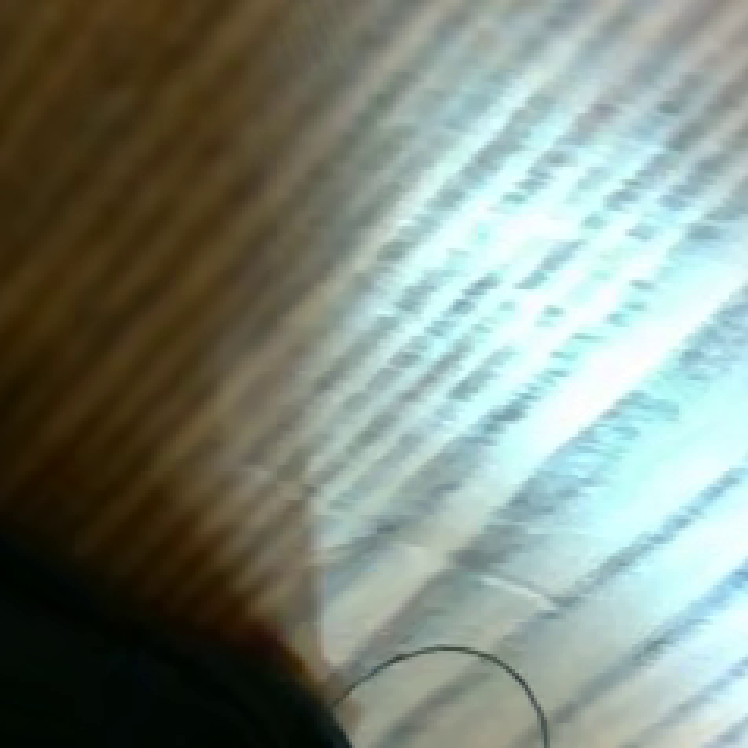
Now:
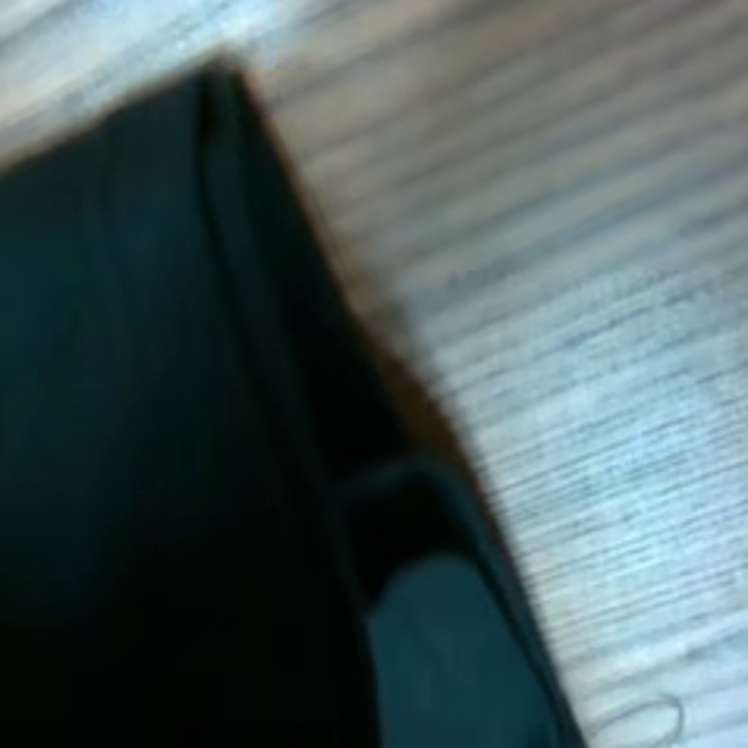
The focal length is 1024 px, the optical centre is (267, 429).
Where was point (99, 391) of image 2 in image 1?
out of view
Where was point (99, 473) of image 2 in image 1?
out of view
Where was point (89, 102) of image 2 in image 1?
out of view
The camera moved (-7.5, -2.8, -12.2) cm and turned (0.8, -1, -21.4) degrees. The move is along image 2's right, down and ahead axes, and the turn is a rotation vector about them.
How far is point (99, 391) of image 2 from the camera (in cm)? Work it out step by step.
Match in image 1: out of view, so can't triangulate
Estimated depth ≈ 18.8 cm
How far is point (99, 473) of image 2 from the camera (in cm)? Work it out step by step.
Match in image 1: out of view, so can't triangulate
Estimated depth ≈ 19.8 cm
